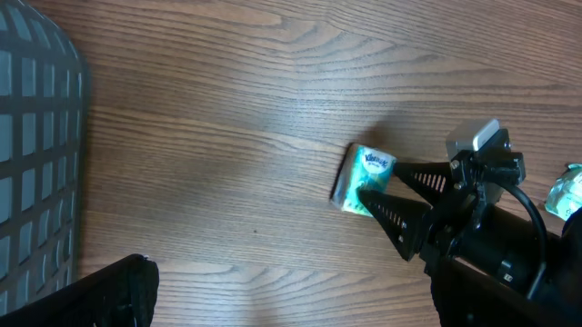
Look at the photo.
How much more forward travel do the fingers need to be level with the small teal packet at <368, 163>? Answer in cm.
around 22.0 centimeters
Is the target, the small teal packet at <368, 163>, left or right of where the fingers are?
right
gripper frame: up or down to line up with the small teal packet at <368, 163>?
down
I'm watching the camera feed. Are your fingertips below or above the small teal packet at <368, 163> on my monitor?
below
